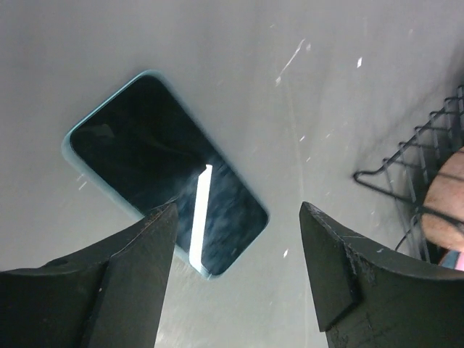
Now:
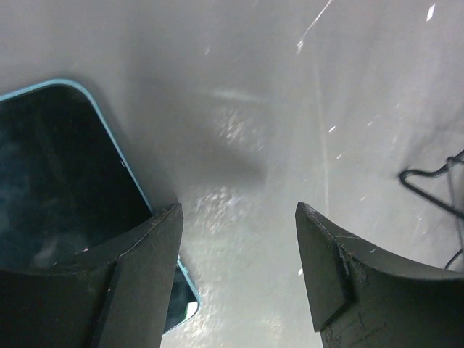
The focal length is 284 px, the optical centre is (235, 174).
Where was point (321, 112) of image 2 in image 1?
[294, 126]
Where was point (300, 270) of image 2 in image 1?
[286, 252]
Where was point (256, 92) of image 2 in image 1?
[250, 110]
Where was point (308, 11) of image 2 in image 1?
[282, 59]
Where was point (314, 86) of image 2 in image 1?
[288, 108]
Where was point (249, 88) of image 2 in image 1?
[246, 107]
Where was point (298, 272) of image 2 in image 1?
[284, 254]
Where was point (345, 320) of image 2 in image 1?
on the gripper
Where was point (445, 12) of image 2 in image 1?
[368, 62]
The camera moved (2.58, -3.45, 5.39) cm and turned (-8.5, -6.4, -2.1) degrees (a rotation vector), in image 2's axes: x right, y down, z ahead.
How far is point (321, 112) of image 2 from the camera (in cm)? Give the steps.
In image 1: (294, 126)
Lens distortion: small
Corrected for the turn = (294, 126) rotated by (8.5, 6.4, 2.1) degrees = (334, 82)
Parallax in y = 82 - 112 = -30 px
Pixels from centre = 82 - 174 = -92 px
Depth = (focal length * move down - pixels from centre * move ahead) / parallax = (284 * (-3.45) - (-92) * 5.39) / (-30) = (-979.8 - (-495.88)) / (-30) = -483.92 / (-30) = 16.1 cm
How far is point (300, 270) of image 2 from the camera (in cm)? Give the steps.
In image 1: (286, 252)
Lens distortion: small
Corrected for the turn = (286, 252) rotated by (8.5, 6.4, 2.1) degrees = (315, 212)
Parallax in y = 212 - 270 = -58 px
Pixels from centre = 212 - 174 = 38 px
Depth = (focal length * move down - pixels from centre * move ahead) / parallax = (284 * (-3.45) - 38 * 5.39) / (-58) = (-979.8 - 204.82) / (-58) = -1184.62 / (-58) = 20.4 cm
